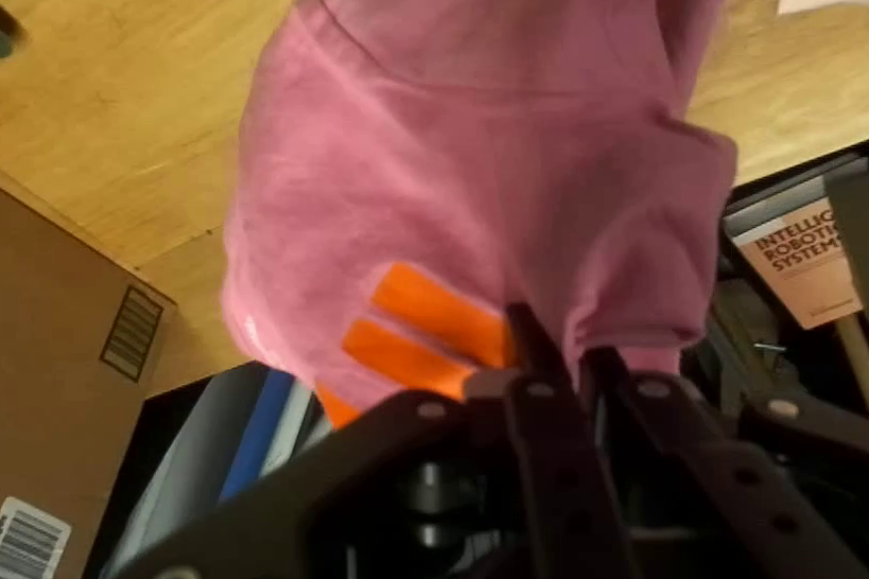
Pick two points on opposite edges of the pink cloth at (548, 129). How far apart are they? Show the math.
Real size: about 11.1 cm
Opposite edges: (258, 67), (733, 169)
Size in pixels = sqrt((733 - 258)^2 + (169 - 67)^2) = 486 px
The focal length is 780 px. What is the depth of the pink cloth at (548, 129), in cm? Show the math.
Distance = focal length * real size / size in pixels = 780 * 11.1 / 486 = 17.8 cm
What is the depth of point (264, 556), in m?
0.09
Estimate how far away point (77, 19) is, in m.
0.48
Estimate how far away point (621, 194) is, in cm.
16.3
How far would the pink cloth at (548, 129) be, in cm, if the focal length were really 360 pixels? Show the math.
Distance = focal length * real size / size in pixels = 360 * 11.1 / 486 = 8.2 cm
